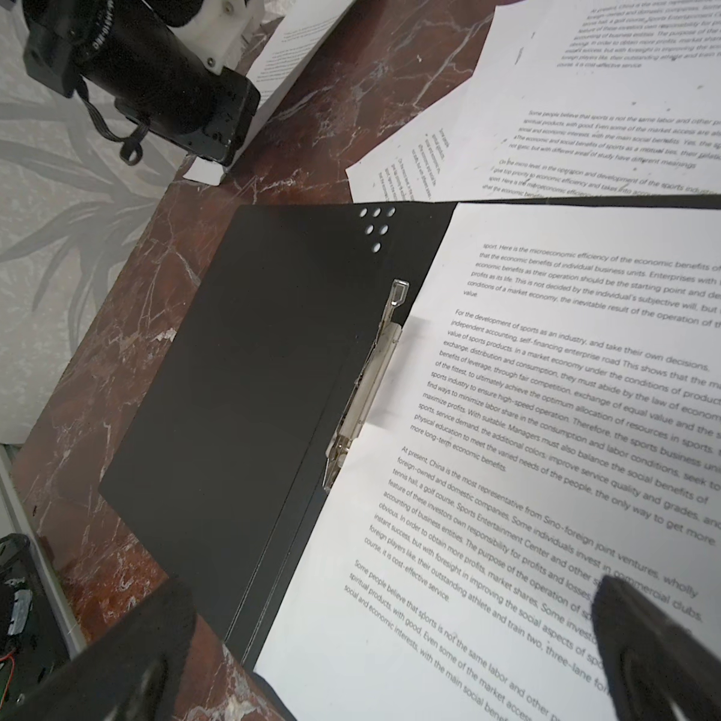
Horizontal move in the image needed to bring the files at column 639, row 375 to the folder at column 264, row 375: left.
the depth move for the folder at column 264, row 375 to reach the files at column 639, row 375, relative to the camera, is closer
